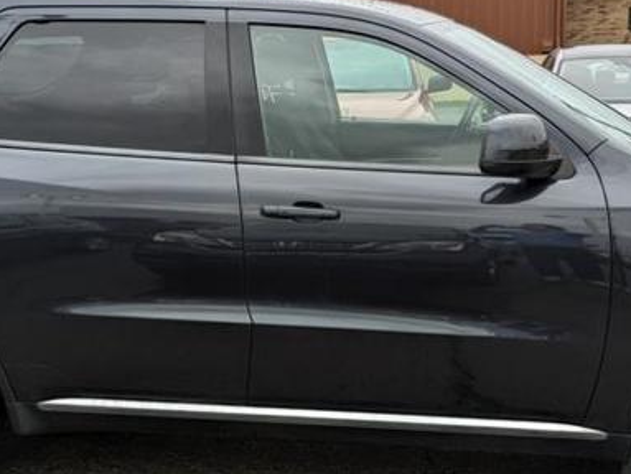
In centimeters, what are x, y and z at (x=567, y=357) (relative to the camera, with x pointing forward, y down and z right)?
(340, 38, 80)

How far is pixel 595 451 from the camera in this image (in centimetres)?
348

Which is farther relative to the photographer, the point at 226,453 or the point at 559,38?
the point at 559,38

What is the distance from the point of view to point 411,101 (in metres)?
3.66

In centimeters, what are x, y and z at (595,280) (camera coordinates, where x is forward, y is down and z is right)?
(335, 14, 87)

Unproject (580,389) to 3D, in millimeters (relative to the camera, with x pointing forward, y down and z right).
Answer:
(3426, 486, 846)

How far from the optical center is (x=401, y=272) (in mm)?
3430

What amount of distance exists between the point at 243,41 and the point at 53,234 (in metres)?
0.90

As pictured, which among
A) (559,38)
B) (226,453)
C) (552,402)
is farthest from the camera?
(559,38)

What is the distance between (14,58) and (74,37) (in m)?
0.22

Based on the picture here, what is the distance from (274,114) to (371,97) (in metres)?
0.34

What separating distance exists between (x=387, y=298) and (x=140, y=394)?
0.93m

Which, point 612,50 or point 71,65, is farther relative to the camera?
point 612,50

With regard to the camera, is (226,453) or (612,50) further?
(612,50)

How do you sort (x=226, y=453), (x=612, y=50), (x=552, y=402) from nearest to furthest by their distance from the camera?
(x=552, y=402) → (x=226, y=453) → (x=612, y=50)

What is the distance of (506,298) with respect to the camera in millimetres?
3400

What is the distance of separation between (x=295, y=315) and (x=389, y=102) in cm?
81

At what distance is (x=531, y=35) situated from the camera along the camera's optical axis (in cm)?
2174

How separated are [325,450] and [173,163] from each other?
143 cm

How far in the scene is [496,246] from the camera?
3.38 m

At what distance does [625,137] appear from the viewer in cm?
368

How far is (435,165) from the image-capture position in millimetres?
3515

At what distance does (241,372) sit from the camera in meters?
3.60
